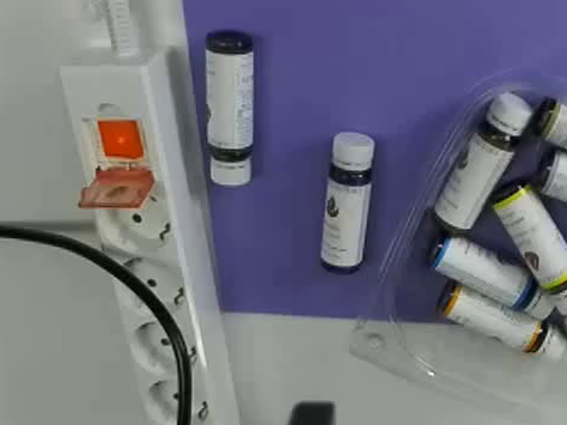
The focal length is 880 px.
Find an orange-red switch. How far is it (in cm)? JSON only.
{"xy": [122, 144], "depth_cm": 46.2}
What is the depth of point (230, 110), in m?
0.458
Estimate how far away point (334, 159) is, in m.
0.472
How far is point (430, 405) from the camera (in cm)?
58.2
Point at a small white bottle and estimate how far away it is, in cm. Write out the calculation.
Position in the image: (345, 212)
Endpoints: (339, 272), (355, 133)
Size in the image = √((355 - 339)² + (272 - 133)²) = 140 px
Physical size ≈ 7.9 cm
Distance from the camera = focal length × physical size / size in the image = 880 × 7.9 / 140 = 49.7 cm
